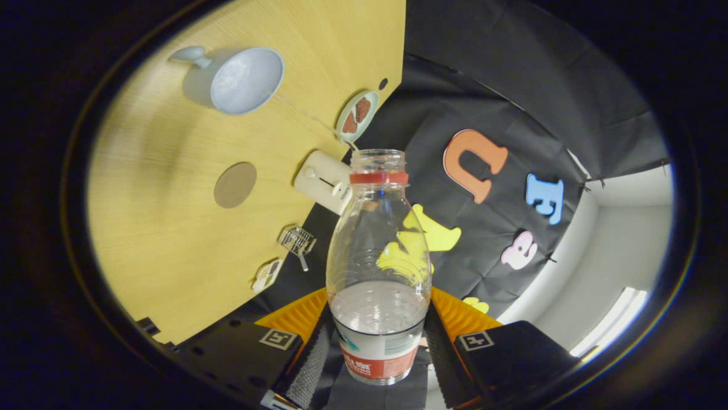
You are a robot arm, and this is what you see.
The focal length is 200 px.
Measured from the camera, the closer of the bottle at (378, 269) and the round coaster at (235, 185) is the bottle.
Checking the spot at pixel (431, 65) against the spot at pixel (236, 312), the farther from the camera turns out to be the spot at pixel (236, 312).
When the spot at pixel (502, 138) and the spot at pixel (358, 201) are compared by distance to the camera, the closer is the spot at pixel (358, 201).
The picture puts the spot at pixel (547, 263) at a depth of thirty-four inches.
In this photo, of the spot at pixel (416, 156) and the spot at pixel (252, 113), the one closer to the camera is the spot at pixel (252, 113).
